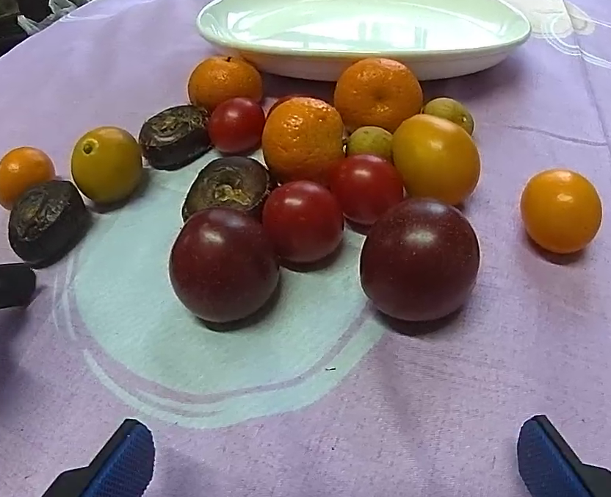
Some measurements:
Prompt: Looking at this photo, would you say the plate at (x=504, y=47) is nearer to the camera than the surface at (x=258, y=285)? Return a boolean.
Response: False

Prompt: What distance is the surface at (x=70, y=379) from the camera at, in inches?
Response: 6 inches.

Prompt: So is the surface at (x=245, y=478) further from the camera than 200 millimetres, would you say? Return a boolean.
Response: False

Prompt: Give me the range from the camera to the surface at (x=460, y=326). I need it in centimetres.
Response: Approximately 15 centimetres.

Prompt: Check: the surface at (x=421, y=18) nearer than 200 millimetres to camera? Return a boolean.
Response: False

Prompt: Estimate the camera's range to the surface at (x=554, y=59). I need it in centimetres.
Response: Approximately 30 centimetres.

